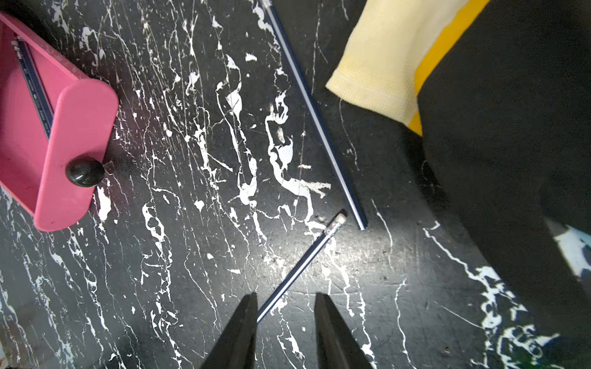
- Am I, at my fingertips, closer than 50cm to the pink tray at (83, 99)?
- Yes.
